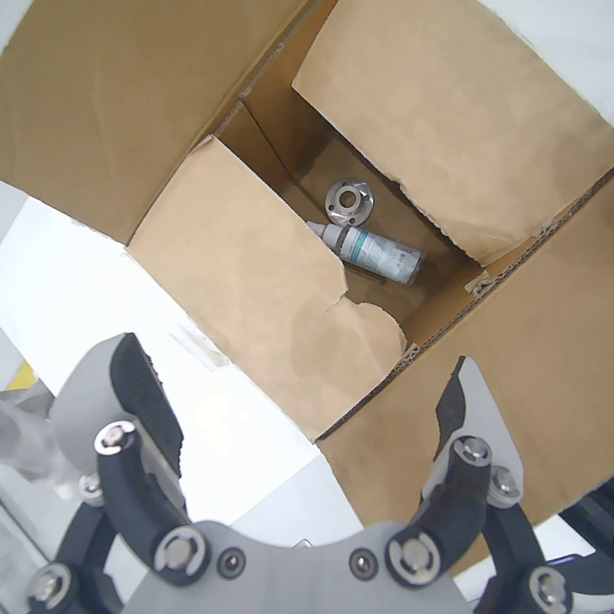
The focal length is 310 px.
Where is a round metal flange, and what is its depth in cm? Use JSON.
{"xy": [350, 200], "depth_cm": 36.6}
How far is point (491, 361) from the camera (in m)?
0.200
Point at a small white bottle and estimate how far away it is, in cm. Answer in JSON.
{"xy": [361, 248], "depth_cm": 34.3}
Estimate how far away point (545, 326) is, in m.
0.189
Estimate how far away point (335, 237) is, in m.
0.355
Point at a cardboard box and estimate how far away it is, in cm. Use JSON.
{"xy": [595, 335], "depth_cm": 17.4}
